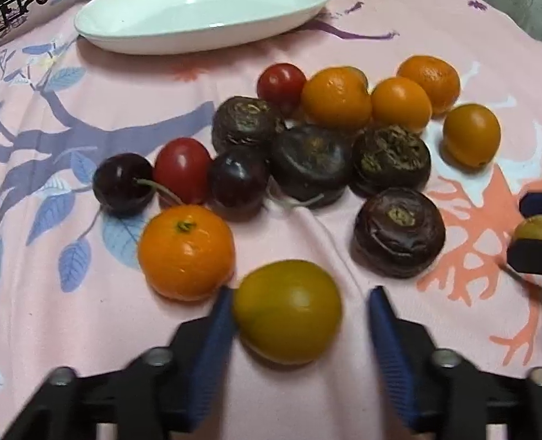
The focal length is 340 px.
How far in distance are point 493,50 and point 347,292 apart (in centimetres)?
32.2

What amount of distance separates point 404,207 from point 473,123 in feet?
0.25

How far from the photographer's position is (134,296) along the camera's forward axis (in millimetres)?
130

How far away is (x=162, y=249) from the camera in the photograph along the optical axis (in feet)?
0.38

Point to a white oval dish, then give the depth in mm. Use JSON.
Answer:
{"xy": [205, 6], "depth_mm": 300}

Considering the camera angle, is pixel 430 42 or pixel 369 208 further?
pixel 430 42

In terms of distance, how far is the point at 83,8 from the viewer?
0.25 metres

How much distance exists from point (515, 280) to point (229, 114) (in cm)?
16.5

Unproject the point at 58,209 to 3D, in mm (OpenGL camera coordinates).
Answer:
(-110, 4, -150)

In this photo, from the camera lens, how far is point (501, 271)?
0.13 meters

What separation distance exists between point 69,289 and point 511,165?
0.26 metres

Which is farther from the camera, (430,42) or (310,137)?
(430,42)

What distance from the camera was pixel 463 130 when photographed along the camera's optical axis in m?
0.16

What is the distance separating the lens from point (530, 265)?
0.12 meters

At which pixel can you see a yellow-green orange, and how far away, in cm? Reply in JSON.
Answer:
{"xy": [287, 311], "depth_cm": 9.9}

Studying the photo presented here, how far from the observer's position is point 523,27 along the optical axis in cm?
103.3

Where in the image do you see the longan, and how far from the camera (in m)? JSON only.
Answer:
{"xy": [536, 228], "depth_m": 0.127}

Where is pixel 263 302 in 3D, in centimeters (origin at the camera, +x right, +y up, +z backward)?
(-0.2, -2.5, -10.1)

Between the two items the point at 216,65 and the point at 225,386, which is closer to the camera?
the point at 225,386

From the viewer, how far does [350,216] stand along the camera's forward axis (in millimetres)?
154
